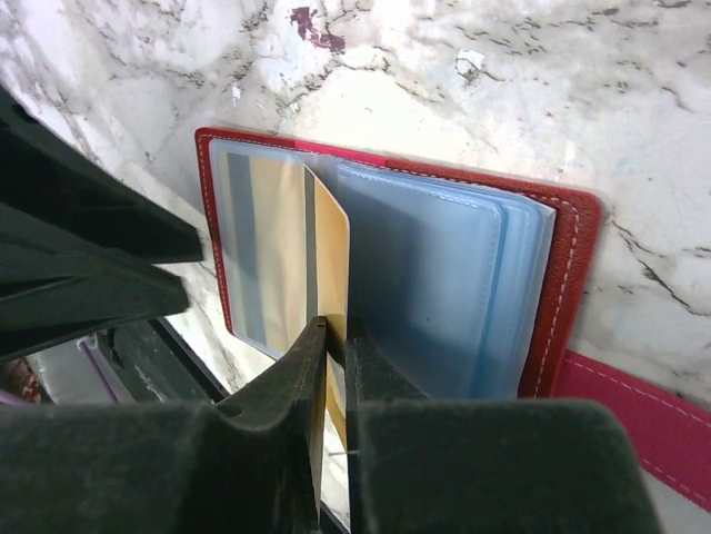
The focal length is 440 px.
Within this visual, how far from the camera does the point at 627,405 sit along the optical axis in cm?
10.4

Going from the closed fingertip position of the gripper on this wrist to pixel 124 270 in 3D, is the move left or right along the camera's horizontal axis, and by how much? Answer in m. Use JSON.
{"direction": "left", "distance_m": 0.076}

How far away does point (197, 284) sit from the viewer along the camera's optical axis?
0.815 feet

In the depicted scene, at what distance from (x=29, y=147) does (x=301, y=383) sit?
0.476ft

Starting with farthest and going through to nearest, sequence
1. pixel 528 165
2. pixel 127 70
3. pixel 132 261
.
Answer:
pixel 127 70, pixel 132 261, pixel 528 165

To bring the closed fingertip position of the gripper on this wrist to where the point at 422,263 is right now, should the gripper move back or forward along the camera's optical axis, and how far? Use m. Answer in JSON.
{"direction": "back", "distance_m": 0.026}

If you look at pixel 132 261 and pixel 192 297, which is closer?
pixel 132 261

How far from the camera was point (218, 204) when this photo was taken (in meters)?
0.187

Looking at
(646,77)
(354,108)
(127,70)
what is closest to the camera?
(646,77)

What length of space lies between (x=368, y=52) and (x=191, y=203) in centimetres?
13.6

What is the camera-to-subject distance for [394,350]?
0.141m

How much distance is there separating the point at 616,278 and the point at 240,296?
15.2 cm

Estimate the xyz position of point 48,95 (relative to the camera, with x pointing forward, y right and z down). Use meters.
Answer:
(0.325, -0.235, -0.132)

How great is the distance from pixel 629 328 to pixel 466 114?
65 millimetres

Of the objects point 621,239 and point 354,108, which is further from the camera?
point 354,108

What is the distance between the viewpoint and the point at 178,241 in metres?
0.191

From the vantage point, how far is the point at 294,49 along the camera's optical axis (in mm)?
143

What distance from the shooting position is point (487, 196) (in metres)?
0.106

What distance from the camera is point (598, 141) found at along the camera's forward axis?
0.092 meters

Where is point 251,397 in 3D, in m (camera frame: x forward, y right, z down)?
(0.081, -0.020, 0.024)

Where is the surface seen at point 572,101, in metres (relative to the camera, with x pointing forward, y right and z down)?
(0.093, 0.046, -0.036)

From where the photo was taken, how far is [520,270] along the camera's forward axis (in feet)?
0.341

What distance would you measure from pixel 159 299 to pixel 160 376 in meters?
0.216

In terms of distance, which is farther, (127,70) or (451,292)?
(127,70)

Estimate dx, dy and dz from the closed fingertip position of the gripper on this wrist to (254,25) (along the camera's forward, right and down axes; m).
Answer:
(0.003, -0.031, -0.106)

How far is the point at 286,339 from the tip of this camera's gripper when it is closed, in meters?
0.045
